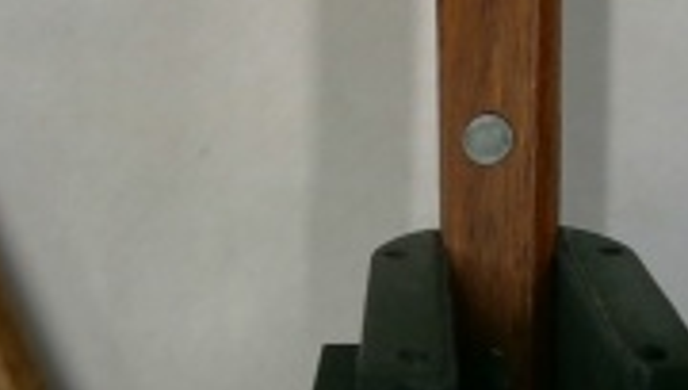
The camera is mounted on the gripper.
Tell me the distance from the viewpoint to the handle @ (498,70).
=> 8.3 centimeters from the camera.
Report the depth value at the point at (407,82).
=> Approximately 14.0 centimeters.
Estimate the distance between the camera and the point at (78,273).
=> I'd estimate 14.7 centimeters.
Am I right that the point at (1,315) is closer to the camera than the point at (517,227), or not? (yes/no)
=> No
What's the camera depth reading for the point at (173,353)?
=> 14.4 centimeters, roughly.
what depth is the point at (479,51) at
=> 8.3 centimeters from the camera.
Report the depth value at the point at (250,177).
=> Maybe 14.3 centimeters.
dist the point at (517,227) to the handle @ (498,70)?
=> approx 1.6 centimeters
